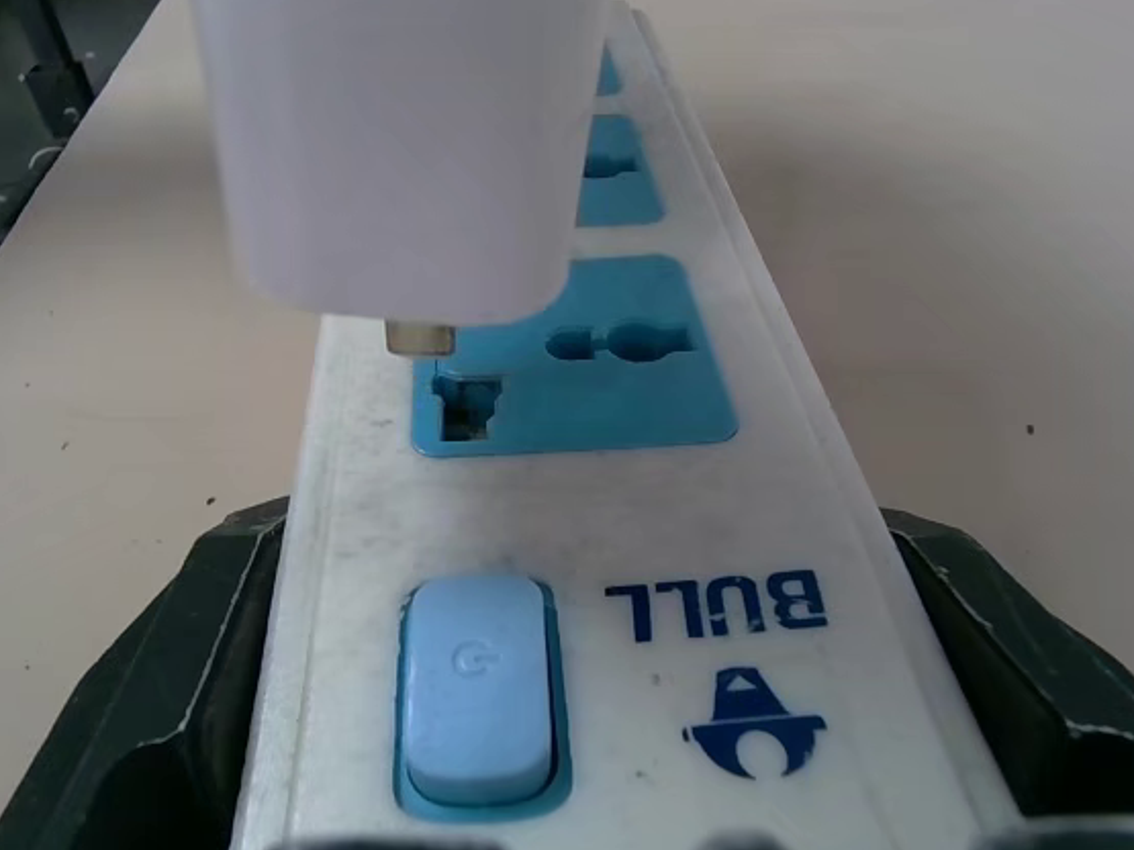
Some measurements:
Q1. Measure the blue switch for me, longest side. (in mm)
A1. 18 millimetres

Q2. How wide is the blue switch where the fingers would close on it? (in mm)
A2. 11 millimetres

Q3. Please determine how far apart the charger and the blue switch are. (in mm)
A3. 42 millimetres

